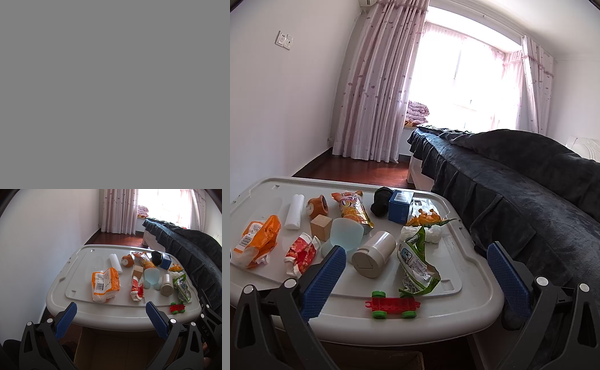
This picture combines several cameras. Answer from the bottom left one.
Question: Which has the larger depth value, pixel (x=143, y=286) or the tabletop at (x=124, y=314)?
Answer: Between pixel (x=143, y=286) and the tabletop at (x=124, y=314), the one lying at greater depth is pixel (x=143, y=286).

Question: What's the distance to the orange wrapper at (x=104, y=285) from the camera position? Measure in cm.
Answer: Measured from the camera, the orange wrapper at (x=104, y=285) is 24.5 cm away.

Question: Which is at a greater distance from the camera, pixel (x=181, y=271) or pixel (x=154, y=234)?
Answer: In this photo, of pixel (x=181, y=271) and pixel (x=154, y=234), the more distant one is pixel (x=154, y=234).

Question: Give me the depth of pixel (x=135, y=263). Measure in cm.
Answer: The z-distance from the camera to pixel (x=135, y=263) is 38.1 cm.

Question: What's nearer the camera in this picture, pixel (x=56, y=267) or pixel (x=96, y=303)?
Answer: Of pixel (x=56, y=267) and pixel (x=96, y=303), nearest the camera position is pixel (x=96, y=303).

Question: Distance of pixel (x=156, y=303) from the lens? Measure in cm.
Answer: Relative to the camera, pixel (x=156, y=303) sits at a depth of 23.9 cm.

